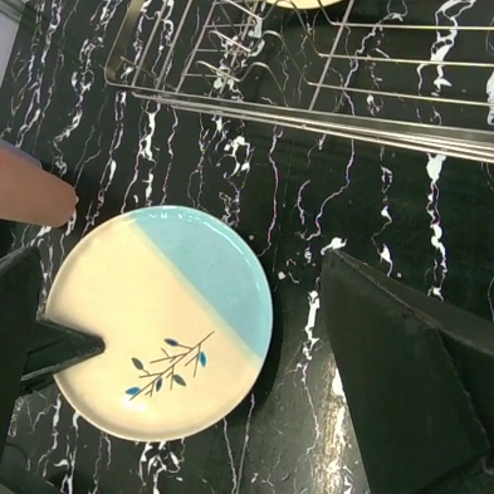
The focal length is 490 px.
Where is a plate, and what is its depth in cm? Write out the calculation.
Location: (164, 280)
Endpoints: (142, 208), (179, 438)
Span in the image = √((179 − 142)² + (438 − 208)²) = 233 px
Physical span ≈ 20.1 cm
Depth = focal length × physical span / span in the image = 490 × 20.1 / 233 = 42.3 cm
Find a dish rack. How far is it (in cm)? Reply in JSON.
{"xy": [448, 57], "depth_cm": 39.8}
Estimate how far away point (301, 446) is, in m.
0.38
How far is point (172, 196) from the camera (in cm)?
54.2
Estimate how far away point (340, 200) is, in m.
0.42
